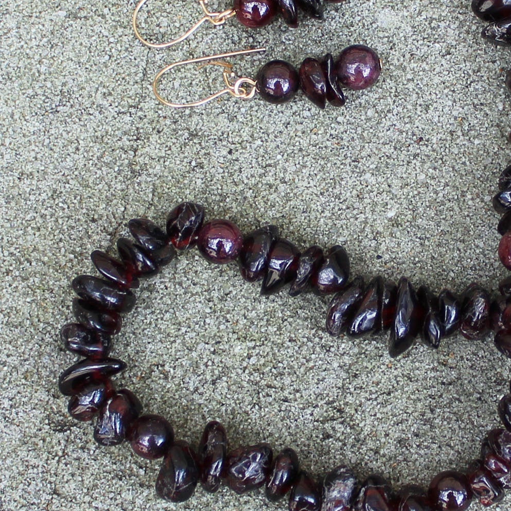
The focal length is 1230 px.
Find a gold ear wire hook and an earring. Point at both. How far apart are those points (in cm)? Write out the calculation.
Gold ear wire hook: at (228, 78), depth ≈ 18.8 cm
Earring: at (285, 76), depth ≈ 18.2 cm
Difference across the image ≈ 0.9 cm
Depth difference = 18.8 − 18.2 = 0.6 cm
Total distance = √(difference across the image² + depth difference²) = √(0.9² + 0.6²) = 1.1 cm
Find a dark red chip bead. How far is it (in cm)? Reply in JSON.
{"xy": [212, 456], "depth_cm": 17.7}
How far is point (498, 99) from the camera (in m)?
0.189
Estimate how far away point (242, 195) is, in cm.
18.8
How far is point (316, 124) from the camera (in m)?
0.189
